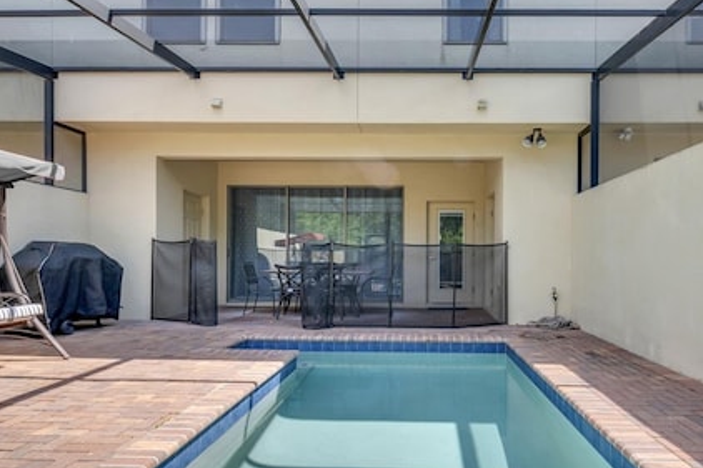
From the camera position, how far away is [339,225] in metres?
9.48

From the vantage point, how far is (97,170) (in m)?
7.72

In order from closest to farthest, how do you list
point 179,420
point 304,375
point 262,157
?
1. point 179,420
2. point 304,375
3. point 262,157

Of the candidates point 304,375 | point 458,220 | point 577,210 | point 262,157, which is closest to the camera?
point 304,375

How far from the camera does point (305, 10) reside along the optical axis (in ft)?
16.2

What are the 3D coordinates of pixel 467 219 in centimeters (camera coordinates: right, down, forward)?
(215, -27, 931)

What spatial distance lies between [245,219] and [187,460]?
23.6 feet

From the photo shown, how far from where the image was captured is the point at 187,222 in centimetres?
874

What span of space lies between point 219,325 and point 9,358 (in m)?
2.48

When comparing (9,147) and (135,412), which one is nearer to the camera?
(135,412)

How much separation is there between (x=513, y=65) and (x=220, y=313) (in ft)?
18.5

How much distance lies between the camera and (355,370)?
537 centimetres

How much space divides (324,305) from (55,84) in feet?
14.3

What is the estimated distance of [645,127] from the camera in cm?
541

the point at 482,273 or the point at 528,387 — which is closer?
the point at 528,387

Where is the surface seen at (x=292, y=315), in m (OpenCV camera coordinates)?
(-0.89, 1.28, 8.19)

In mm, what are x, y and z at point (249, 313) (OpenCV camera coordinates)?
(-1579, 1271, 8357)

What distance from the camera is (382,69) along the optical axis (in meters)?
6.43

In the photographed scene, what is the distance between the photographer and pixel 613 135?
19.1 ft

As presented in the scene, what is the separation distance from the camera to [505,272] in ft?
22.2

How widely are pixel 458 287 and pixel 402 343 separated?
2317mm

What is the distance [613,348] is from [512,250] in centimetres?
218
